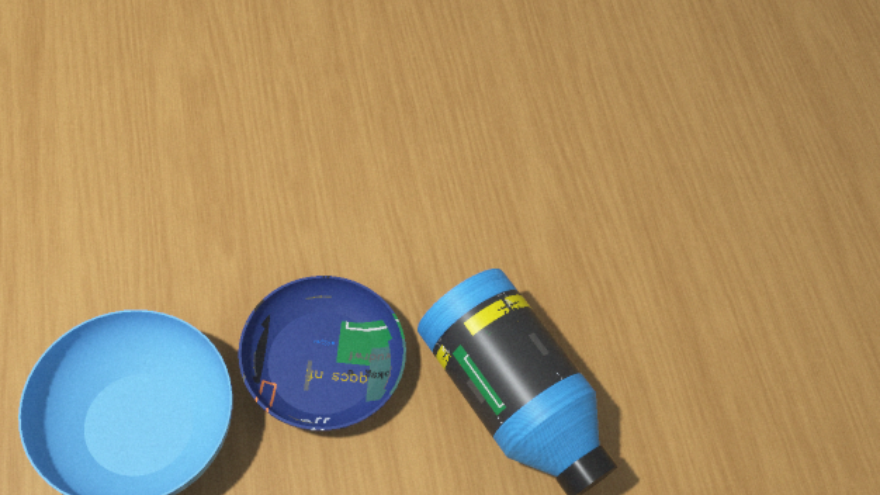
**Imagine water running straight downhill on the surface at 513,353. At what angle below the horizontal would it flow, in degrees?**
8

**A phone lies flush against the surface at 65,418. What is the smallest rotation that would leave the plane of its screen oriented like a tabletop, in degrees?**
36

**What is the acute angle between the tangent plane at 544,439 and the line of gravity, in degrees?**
42

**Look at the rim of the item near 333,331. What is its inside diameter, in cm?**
8.7

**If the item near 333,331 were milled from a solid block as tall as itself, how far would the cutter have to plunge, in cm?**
1.8

